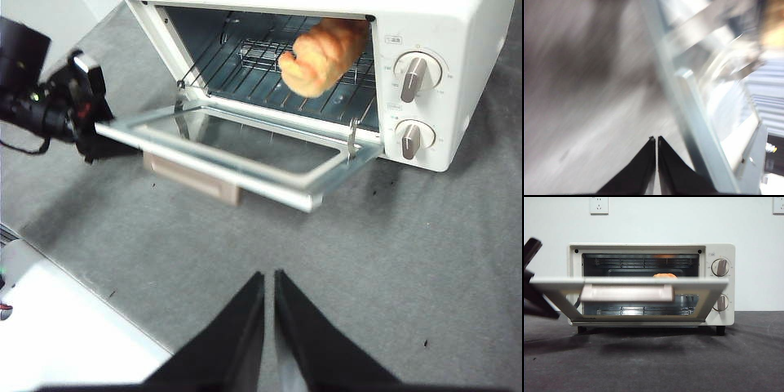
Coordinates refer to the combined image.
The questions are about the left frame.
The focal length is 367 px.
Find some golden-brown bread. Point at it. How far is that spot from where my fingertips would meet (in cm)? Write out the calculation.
Where the fingertips would meet: at (270, 283), depth ≈ 12.3 cm
Golden-brown bread: at (321, 53), depth ≈ 37.0 cm
Forward = object depth − fingertip depth = 37.0 − 12.3 = 24.7 cm
Right of the fingertips ≈ 5.3 cm
Down from the fingertips ≈ -17.1 cm
Distance = √(forward² + right² + down²) = √(24.7² + 5.3² + (-17.1)²) = 30.5 cm
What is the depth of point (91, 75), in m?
0.424
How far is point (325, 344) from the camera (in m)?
0.077
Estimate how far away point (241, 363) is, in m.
0.077
